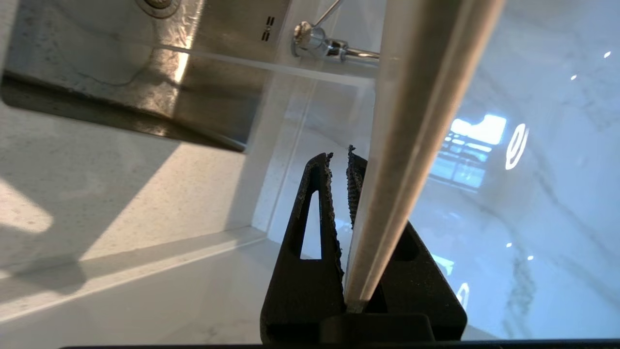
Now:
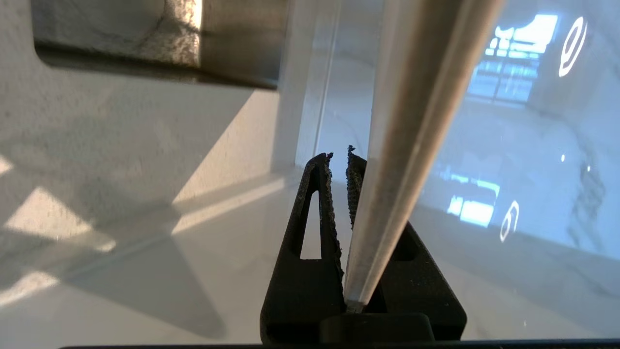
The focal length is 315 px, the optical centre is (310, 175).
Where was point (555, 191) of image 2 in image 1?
[493, 283]
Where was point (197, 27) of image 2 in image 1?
[177, 81]
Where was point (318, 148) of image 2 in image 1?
[275, 213]
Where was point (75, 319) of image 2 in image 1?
out of view
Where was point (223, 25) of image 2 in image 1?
[203, 84]
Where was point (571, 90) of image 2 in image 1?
[508, 192]
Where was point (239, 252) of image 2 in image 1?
[172, 319]
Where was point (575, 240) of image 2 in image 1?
[509, 333]
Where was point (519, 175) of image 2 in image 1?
[463, 264]
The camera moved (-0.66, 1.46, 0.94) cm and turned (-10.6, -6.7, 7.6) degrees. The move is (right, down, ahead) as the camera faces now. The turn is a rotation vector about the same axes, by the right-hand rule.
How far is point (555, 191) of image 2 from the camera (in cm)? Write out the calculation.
Same point in image 1: (493, 283)
Lens distortion: small
Without the rotation = (493, 283) rotated by (10.6, 6.7, -7.6) degrees = (547, 199)
Shift in x = 547 - 555 = -8 px, too small to triangulate
Depth ≈ 49.8 cm
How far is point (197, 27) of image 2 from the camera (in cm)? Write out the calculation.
Same point in image 1: (177, 81)
Lens distortion: small
Without the rotation = (177, 81) rotated by (10.6, 6.7, -7.6) degrees = (196, 36)
Shift in y = 36 - 27 = 9 px, too small to triangulate
Depth ≈ 57.1 cm
